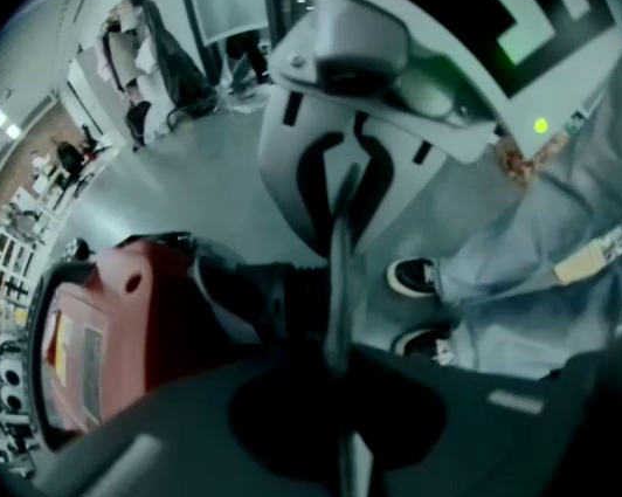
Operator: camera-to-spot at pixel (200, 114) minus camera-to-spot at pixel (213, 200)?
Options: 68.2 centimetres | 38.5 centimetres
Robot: 68.2 centimetres
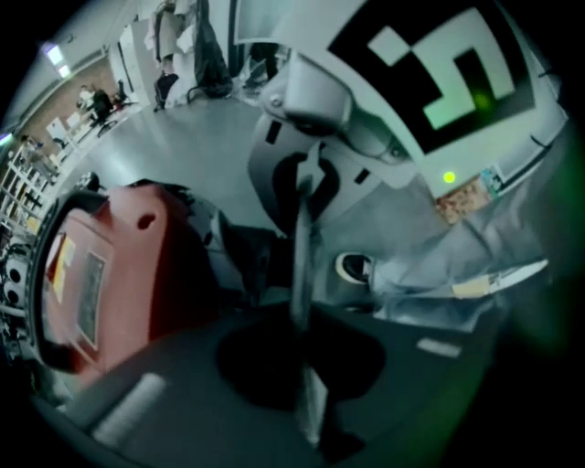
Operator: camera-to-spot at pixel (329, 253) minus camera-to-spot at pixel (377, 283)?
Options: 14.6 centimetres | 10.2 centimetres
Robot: 10.2 centimetres
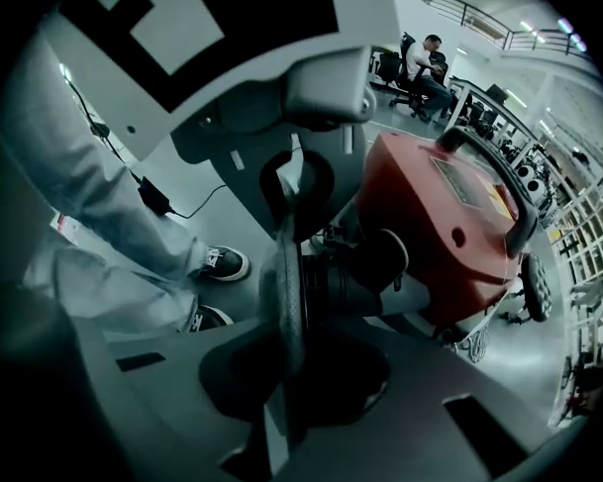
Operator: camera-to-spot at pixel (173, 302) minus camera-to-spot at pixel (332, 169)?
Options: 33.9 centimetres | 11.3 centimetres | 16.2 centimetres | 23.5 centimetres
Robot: 23.5 centimetres
